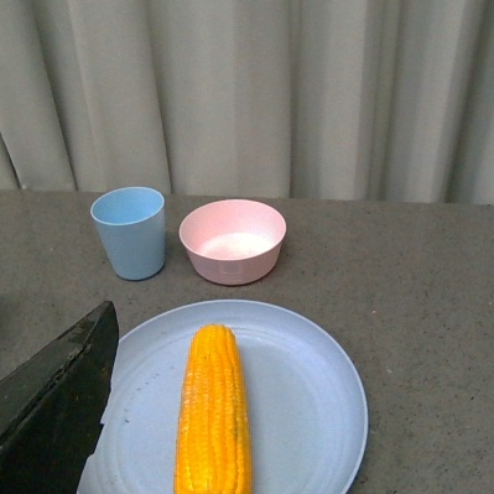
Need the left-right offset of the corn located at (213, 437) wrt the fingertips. left 1.8in
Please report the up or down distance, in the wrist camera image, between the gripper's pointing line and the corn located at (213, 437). down 9.0in
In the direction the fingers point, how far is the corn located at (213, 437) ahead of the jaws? about 5.1in
